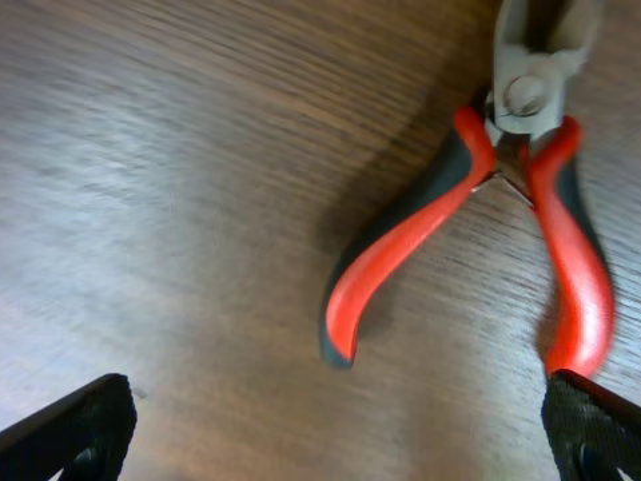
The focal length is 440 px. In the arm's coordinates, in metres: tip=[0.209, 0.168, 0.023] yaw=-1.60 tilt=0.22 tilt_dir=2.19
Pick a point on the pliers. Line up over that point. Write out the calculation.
Pliers: pixel (520, 111)
Where the gripper would land: (352, 328)
Error right in the image ≈ 0.029 m
Error up in the image ≈ 0.058 m
Image right, in the arm's axes = (cos(yaw), sin(yaw)) = (cos(-1.60), sin(-1.60)) = (-0.029, -1.000)
Image up, in the arm's axes = (-sin(yaw), cos(yaw)) = (1.000, -0.029)
Move = error right × image right + error up × image up = 0.029 × (-0.029, -1.000) + 0.058 × (1.000, -0.029) = (0.057, -0.031) m
New position = tip + move = (0.209, 0.168) + (0.057, -0.031) = (0.266, 0.137) m
Distance to move = √(0.057² + (-0.031)²) = 0.065 m
Lined up already (within 0.02 m)? 0.065 ≥ 0.02, so no
